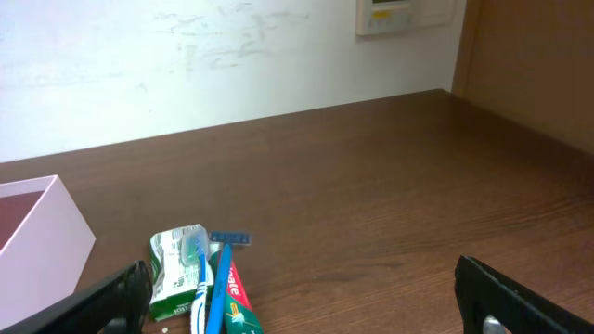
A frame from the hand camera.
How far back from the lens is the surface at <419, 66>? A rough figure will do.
Roughly 0.67m from the viewpoint.
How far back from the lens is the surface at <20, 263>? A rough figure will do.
Roughly 0.23m from the viewpoint.
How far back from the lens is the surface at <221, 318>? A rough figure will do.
Roughly 0.24m from the viewpoint.
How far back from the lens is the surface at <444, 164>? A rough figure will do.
Roughly 0.44m from the viewpoint.
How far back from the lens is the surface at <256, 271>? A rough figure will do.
Roughly 0.30m from the viewpoint.
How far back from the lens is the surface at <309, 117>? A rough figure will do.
Roughly 0.62m from the viewpoint.
